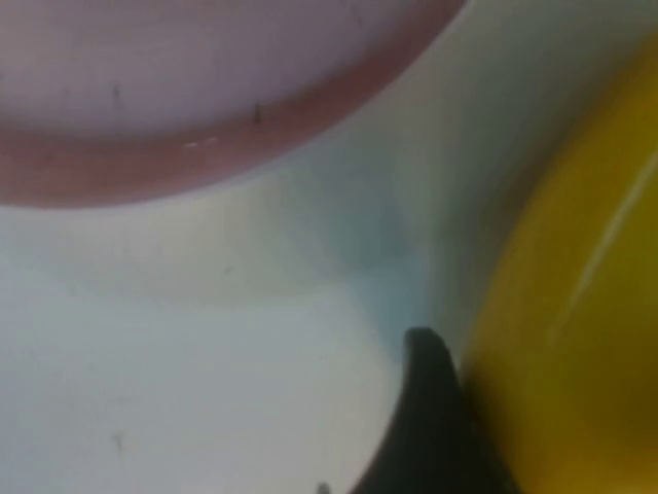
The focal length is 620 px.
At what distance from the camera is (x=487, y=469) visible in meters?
0.070

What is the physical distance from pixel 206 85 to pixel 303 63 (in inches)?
1.00

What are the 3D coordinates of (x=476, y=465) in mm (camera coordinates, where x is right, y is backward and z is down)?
(17, -71, 23)

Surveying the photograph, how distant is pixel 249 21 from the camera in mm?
155

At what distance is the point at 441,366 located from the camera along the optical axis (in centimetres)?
9.8

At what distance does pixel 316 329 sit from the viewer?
0.554 feet

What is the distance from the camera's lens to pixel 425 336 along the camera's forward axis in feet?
0.373

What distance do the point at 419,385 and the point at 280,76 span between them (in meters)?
0.095

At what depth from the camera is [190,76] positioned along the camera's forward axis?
0.514ft

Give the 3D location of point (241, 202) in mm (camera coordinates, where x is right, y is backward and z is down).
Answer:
(-22, -162, -15)

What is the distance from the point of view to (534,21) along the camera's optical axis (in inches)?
6.36

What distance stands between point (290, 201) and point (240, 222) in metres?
0.015

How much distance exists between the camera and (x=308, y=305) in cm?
16.8

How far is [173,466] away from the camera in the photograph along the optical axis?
17.7 cm

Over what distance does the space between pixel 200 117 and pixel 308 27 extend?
0.035 m

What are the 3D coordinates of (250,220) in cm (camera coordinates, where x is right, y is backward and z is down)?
(-2.0, -16.4, -1.0)
